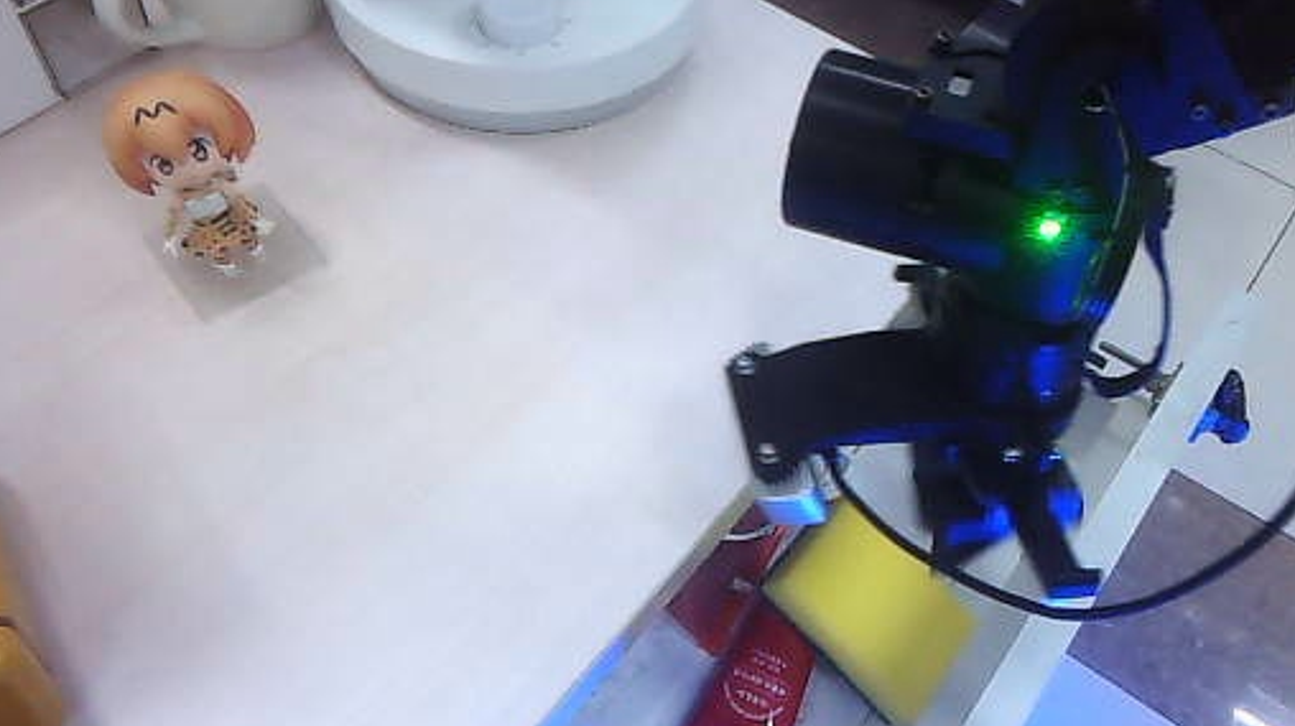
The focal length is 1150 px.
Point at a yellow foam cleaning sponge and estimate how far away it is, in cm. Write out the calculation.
Pixel: (875, 610)
Opposite edges: (806, 539), (945, 678)
Apparent size = √((945 - 806)² + (678 - 539)²) = 197 px
Physical size ≈ 10.1 cm
Distance from the camera = focal length · physical size / apparent size = 1150 · 10.1 / 197 = 59.0 cm
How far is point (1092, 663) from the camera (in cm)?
129.0
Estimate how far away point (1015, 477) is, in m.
0.422
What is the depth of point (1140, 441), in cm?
56.7
